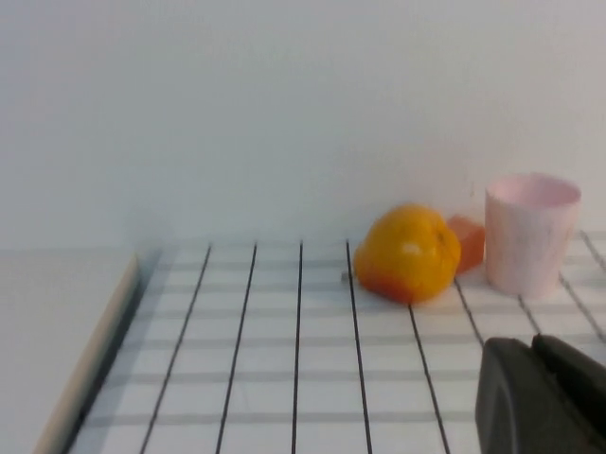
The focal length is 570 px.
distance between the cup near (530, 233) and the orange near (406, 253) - 10.5 cm
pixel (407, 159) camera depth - 57.6 cm
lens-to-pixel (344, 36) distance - 51.5 cm
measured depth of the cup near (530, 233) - 48.2 cm
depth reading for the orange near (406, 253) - 47.5 cm
